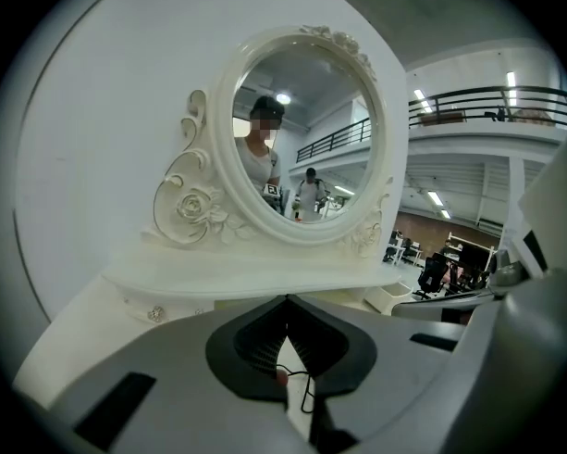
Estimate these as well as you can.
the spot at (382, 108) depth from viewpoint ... 32.9 centimetres
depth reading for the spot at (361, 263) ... 45.0 centimetres
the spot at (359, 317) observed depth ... 6.7 centimetres
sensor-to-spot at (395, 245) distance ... 420.8 centimetres
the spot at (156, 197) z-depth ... 21.2 centimetres
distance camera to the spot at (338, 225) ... 36.8 centimetres
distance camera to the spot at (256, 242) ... 31.2 centimetres
